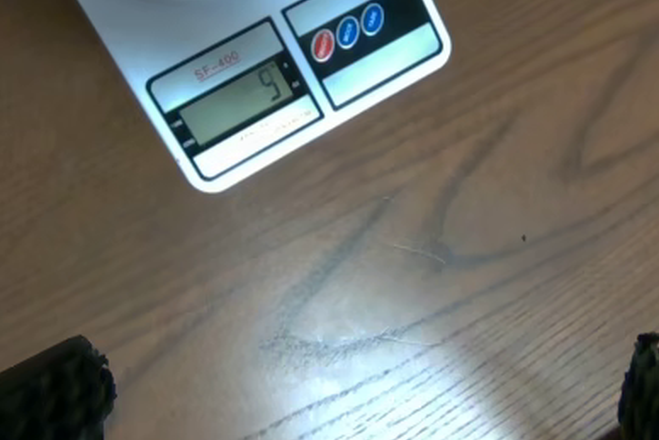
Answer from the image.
Input: Does the direction the gripper faces take it within 3cm of the scale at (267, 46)?
Output: No
Input: Need depth of the scale from the camera.
Output: 27cm
